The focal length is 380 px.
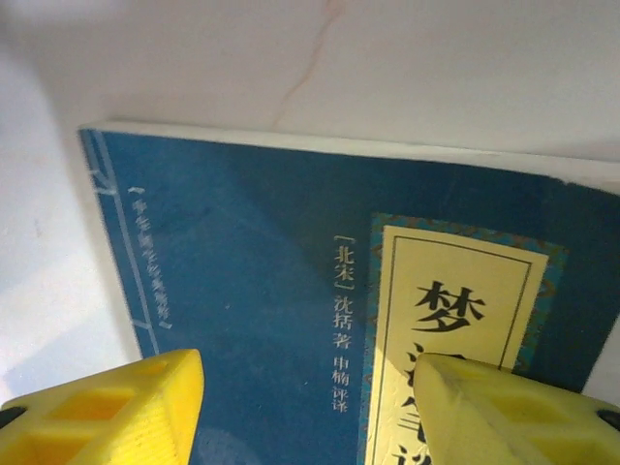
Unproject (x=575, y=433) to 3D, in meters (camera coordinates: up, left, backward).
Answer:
(-0.031, -0.042, -0.058)

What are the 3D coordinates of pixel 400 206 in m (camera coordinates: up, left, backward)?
(0.005, -0.019, -0.077)

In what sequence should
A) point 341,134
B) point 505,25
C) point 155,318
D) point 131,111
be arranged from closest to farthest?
1. point 505,25
2. point 341,134
3. point 131,111
4. point 155,318

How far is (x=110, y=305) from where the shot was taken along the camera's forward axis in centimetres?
15.5

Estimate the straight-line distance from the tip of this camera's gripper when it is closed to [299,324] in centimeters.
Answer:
1.3

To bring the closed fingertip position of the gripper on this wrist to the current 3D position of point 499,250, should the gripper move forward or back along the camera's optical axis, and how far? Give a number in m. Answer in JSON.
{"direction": "back", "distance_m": 0.021}

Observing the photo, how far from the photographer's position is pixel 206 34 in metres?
0.088

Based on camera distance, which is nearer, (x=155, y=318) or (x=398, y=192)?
(x=398, y=192)

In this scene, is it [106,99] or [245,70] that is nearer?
[245,70]

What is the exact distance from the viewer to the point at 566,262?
0.069 m

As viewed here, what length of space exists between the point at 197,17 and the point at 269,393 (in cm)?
10.7

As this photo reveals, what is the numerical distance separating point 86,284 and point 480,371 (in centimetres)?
14.9

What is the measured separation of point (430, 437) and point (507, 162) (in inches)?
2.56

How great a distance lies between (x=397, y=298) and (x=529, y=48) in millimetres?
54

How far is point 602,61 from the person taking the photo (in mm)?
62

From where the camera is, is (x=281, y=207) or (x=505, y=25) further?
(x=281, y=207)

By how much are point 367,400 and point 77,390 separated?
0.231 feet

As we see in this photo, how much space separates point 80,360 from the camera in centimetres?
19.0

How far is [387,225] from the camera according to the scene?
3.13 inches

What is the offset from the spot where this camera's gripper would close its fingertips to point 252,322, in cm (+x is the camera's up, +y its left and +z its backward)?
(0.8, 1.7, -1.5)

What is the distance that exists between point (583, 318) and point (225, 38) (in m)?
0.096

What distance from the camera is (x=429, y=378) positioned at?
88 mm

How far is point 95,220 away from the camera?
135 millimetres

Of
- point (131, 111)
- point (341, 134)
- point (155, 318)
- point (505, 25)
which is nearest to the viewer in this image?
point (505, 25)

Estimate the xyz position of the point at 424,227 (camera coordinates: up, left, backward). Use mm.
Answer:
(1, -24, -77)

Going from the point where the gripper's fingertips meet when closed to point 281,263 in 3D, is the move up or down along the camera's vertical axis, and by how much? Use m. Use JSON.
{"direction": "up", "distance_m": 0.026}

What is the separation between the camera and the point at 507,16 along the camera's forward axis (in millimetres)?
64
